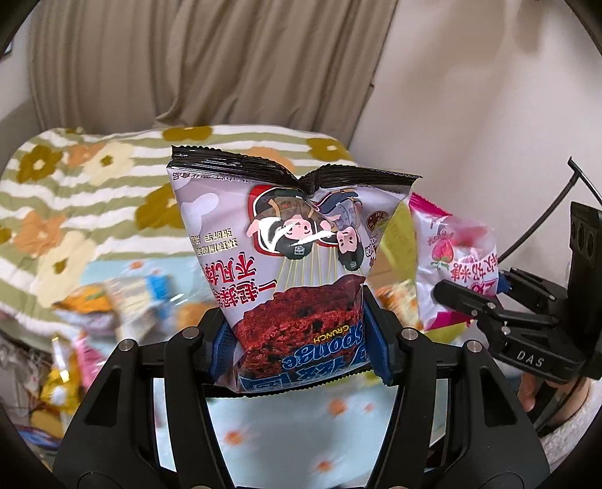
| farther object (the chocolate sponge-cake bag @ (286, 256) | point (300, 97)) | point (300, 97) |
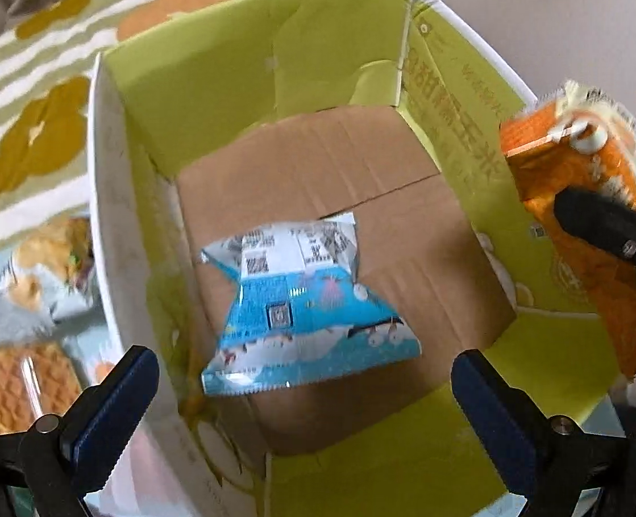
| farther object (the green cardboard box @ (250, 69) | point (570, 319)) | green cardboard box @ (250, 69) |
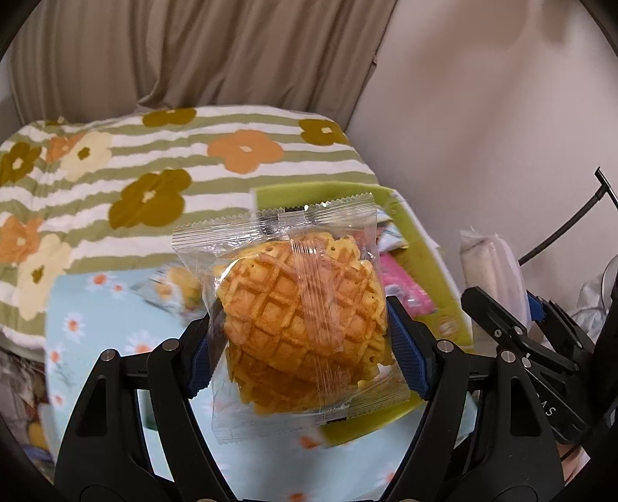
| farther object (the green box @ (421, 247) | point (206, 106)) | point (206, 106) |
